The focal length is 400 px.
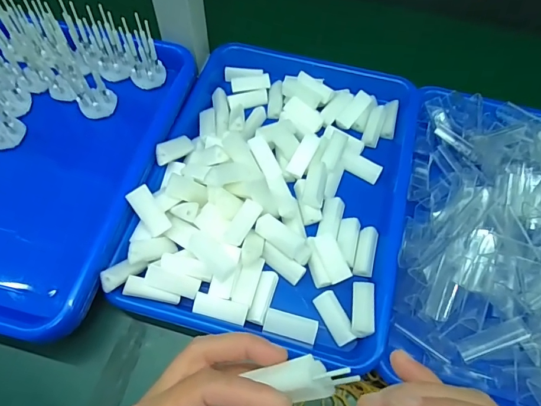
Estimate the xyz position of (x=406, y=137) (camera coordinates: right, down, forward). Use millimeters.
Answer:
(145, -70, 427)

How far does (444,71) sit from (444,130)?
220.5 cm

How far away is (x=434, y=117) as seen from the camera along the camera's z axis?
439 millimetres

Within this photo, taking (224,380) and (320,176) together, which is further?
(320,176)

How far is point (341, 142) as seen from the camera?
1.383 feet

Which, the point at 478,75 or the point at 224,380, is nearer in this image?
the point at 224,380

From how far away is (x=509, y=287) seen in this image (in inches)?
13.57

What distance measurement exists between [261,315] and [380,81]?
0.965ft

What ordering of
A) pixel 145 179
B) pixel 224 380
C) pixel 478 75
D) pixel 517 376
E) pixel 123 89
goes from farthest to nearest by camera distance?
pixel 478 75, pixel 123 89, pixel 145 179, pixel 517 376, pixel 224 380

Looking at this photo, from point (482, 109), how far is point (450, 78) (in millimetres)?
2214

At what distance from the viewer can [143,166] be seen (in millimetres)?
382

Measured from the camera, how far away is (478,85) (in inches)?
93.04

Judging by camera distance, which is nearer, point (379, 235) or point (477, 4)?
point (379, 235)

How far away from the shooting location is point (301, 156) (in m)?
0.410

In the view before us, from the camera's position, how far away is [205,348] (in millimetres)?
219

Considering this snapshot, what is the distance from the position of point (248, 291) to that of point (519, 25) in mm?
2450

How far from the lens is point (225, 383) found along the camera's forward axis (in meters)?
0.191

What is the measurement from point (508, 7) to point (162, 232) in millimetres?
2456

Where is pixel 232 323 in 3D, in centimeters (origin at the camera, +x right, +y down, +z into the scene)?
(-3.2, 10.1, 33.7)

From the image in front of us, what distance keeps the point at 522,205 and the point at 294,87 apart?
0.260 metres

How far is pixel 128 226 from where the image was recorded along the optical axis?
0.365 m

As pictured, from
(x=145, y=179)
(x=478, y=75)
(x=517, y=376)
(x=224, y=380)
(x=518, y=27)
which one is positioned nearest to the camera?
(x=224, y=380)

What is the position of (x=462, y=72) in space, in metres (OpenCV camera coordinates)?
(1.133, -0.767, 2.355)
